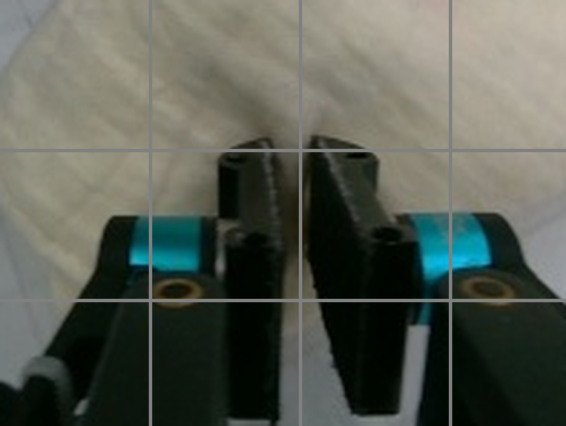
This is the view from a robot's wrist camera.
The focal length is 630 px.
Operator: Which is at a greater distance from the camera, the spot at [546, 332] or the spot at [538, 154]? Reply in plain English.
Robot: The spot at [538, 154] is the farther one.
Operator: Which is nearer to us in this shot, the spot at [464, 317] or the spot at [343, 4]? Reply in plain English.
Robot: The spot at [464, 317] is closer.
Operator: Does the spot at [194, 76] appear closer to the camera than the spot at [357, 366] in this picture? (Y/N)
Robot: N
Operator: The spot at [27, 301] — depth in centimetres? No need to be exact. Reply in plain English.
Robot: 13 centimeters, roughly.
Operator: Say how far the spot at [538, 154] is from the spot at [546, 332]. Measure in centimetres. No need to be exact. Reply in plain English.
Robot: Best guess: 6 centimeters.
